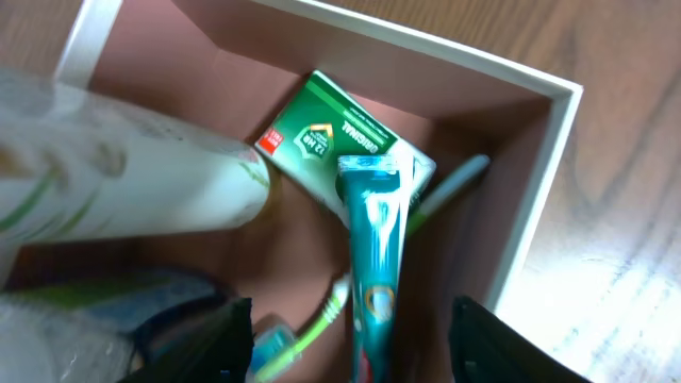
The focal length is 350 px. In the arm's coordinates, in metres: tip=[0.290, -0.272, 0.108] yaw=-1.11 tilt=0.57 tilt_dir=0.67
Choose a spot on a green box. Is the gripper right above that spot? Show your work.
Green box: pixel (324, 134)
Going straight down, the gripper lands at: (356, 283)
Offset right in the image ≈ -0.023 m
Offset up in the image ≈ 0.076 m
Image right, in the arm's axes = (cos(yaw), sin(yaw)) = (cos(-1.11), sin(-1.11)) = (0.445, -0.896)
Image up, in the arm's axes = (-sin(yaw), cos(yaw)) = (0.896, 0.445)
Move = offset right * image right + offset up * image up = -0.023 * (0.445, -0.896) + 0.076 * (0.896, 0.445) = (0.058, 0.054) m
New position = tip + move = (0.290, -0.272) + (0.058, 0.054) = (0.348, -0.218) m
Length of the move = sqrt(0.058^2 + 0.054^2) = 0.079 m
Lined up (within 0.02 m)? 0.079 >= 0.02, so no
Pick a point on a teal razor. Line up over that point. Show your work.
Teal razor: pixel (375, 245)
Going straight down, the gripper lands at: (356, 283)
Offset right in the image ≈ 0.008 m
Offset up in the image ≈ 0.016 m
Image right, in the arm's axes = (cos(yaw), sin(yaw)) = (cos(-1.11), sin(-1.11)) = (0.445, -0.896)
Image up, in the arm's axes = (-sin(yaw), cos(yaw)) = (0.896, 0.445)
Move = offset right * image right + offset up * image up = 0.008 * (0.445, -0.896) + 0.016 * (0.896, 0.445) = (0.018, 0.000) m
New position = tip + move = (0.290, -0.272) + (0.018, 0.000) = (0.308, -0.272) m
Length of the move = sqrt(0.018^2 + 0.000^2) = 0.018 m
Lined up to begin with (within 0.02 m)? 0.018 < 0.02, so yes
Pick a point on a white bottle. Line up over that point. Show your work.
White bottle: pixel (149, 182)
Going straight down, the gripper lands at: (356, 283)
Offset right in the image ≈ -0.057 m
Offset up in the image ≈ 0.036 m
Image right, in the arm's axes = (cos(yaw), sin(yaw)) = (cos(-1.11), sin(-1.11)) = (0.445, -0.896)
Image up, in the arm's axes = (-sin(yaw), cos(yaw)) = (0.896, 0.445)
Move = offset right * image right + offset up * image up = -0.057 * (0.445, -0.896) + 0.036 * (0.896, 0.445) = (0.007, 0.067) m
New position = tip + move = (0.290, -0.272) + (0.007, 0.067) = (0.297, -0.205) m
Length of the move = sqrt(0.007^2 + 0.067^2) = 0.067 m
Lined up to begin with (within 0.02 m)? 0.067 >= 0.02, so no
